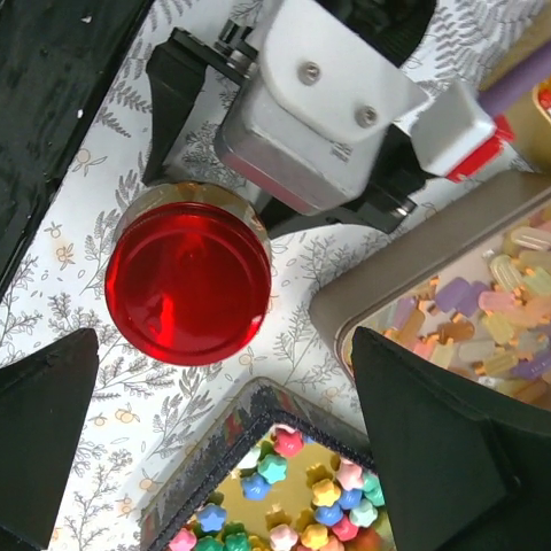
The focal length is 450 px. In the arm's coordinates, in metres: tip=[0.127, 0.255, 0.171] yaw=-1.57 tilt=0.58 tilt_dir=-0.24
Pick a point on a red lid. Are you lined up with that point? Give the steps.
Red lid: pixel (188, 278)
Spot straight below the gripper: (215, 311)
Gap right in the picture ≈ -0.010 m
Gap up in the picture ≈ 0.013 m
Picture right, in the arm's axes = (cos(yaw), sin(yaw)) = (cos(-1.57), sin(-1.57)) = (0.001, -1.000)
Picture up, in the arm's axes = (-sin(yaw), cos(yaw)) = (1.000, 0.001)
Move = gap right * picture right + gap up * picture up = -0.010 * (0.001, -1.000) + 0.013 * (1.000, 0.001) = (0.013, 0.010) m
Goal = tip + move = (0.127, 0.255) + (0.013, 0.010) = (0.140, 0.265) m
Distance to move = sqrt(0.013^2 + 0.010^2) = 0.016 m
Lined up (within 0.02 m)? 0.016 < 0.02, so yes
